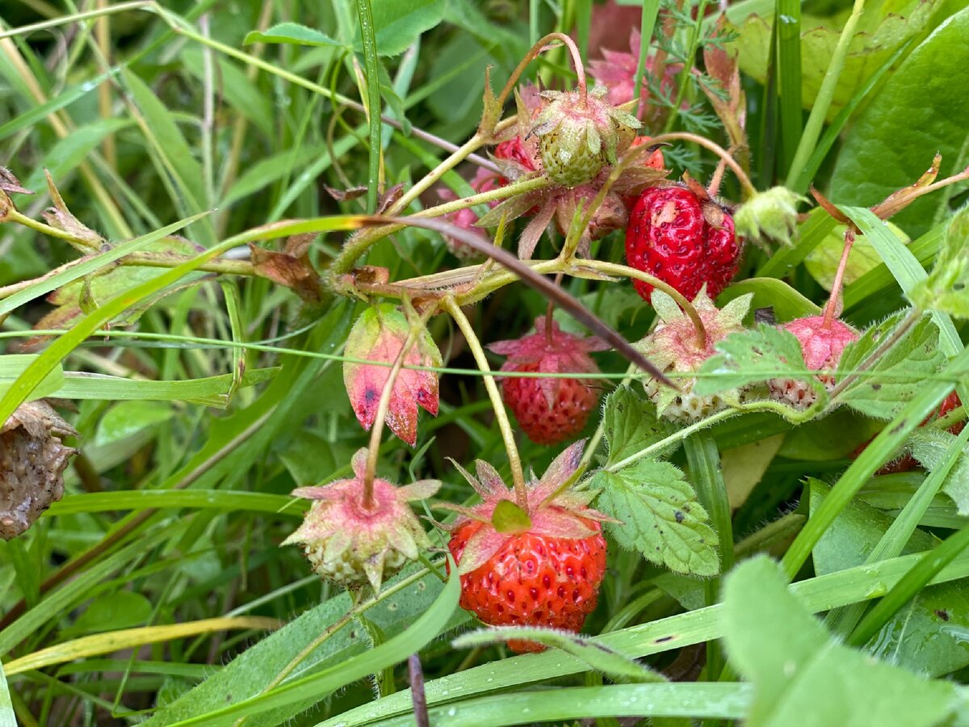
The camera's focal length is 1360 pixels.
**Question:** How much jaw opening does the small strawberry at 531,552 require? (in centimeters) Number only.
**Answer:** 1.4

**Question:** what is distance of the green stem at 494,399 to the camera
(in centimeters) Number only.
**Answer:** 12.2

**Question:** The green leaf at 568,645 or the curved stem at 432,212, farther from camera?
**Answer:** curved stem

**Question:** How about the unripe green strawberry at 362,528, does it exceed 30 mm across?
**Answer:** No.

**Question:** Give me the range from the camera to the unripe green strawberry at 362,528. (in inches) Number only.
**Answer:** 4.5

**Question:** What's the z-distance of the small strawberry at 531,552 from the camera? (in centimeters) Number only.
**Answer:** 11.6

